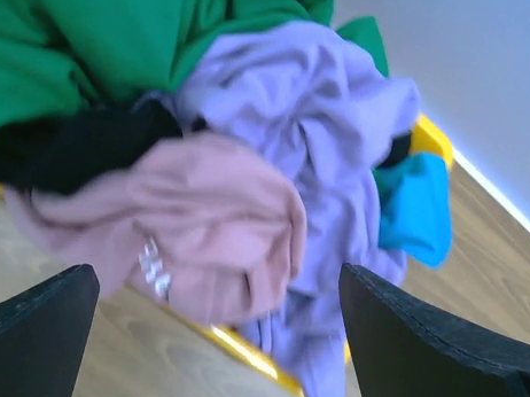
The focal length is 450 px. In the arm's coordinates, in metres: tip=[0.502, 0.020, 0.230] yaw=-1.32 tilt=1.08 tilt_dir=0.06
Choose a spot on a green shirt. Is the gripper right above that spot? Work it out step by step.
Green shirt: at (37, 23)
Spot straight below the gripper: (159, 283)
Error right in the image ≈ -0.069 m
Error up in the image ≈ 0.127 m
Image right, in the arm's axes = (cos(yaw), sin(yaw)) = (cos(-1.32), sin(-1.32)) = (0.248, -0.969)
Image up, in the arm's axes = (-sin(yaw), cos(yaw)) = (0.969, 0.248)
Move = error right · image right + error up · image up = -0.069 · (0.248, -0.969) + 0.127 · (0.969, 0.248) = (0.106, 0.098) m
Target = tip + move = (0.502, 0.020) + (0.106, 0.098) = (0.608, 0.118) m
Distance to move = √(0.106² + 0.098²) = 0.144 m
Lined up (within 0.02 m)? 0.144 ≥ 0.02, so no
